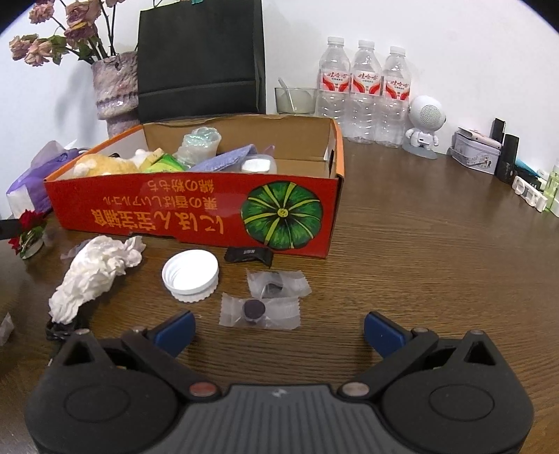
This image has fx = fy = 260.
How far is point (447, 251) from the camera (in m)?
0.212
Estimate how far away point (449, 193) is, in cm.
31.7
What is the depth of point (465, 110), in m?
0.418
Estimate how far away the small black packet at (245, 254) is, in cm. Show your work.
True size ≈ 3.8 cm
Opposite edges: (225, 252), (272, 257)
Apparent size = sqrt((272 - 225)^2 + (257 - 252)^2) = 47 px
Depth = focal length * true size / apparent size = 260 * 3.8 / 47 = 21.0 cm
